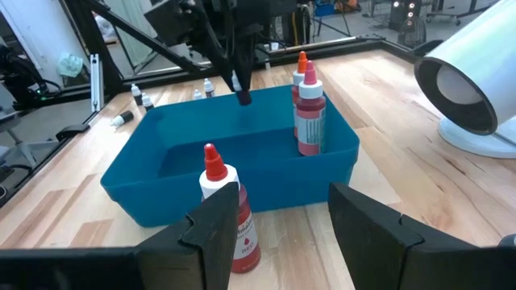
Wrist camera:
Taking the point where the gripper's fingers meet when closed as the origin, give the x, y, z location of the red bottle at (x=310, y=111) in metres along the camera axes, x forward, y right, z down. (0.201, 0.053, -0.060)
